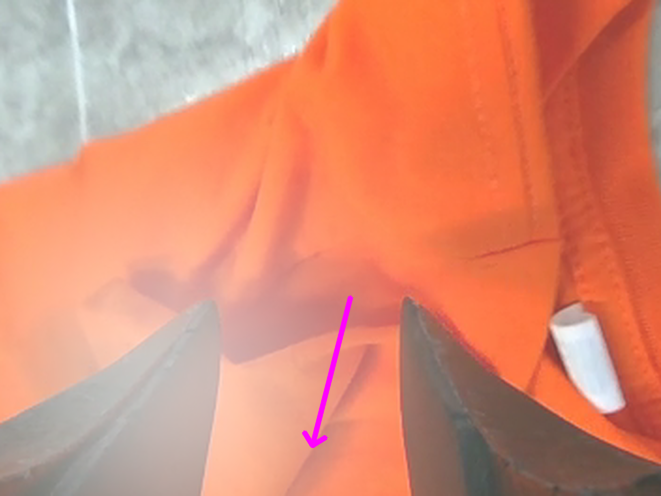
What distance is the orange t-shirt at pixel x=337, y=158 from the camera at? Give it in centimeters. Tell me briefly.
The orange t-shirt at pixel x=337, y=158 sits about 18.4cm away.
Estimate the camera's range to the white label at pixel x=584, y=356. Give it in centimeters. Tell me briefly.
Looks like 18.2cm.
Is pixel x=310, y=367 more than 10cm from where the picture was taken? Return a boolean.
true
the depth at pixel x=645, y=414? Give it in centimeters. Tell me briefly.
That's 19.3cm.
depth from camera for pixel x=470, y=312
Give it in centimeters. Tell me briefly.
About 19.3cm from the camera.
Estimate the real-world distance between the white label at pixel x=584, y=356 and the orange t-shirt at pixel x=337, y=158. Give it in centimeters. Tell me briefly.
~7.8cm
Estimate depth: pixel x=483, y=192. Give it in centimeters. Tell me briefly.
Looks like 17.2cm.
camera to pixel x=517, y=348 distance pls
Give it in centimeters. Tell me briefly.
About 18.9cm from the camera.
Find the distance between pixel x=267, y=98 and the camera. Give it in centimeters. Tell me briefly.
About 20.3cm.
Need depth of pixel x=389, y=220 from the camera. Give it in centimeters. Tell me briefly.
Pixel x=389, y=220 sits about 18.5cm away.
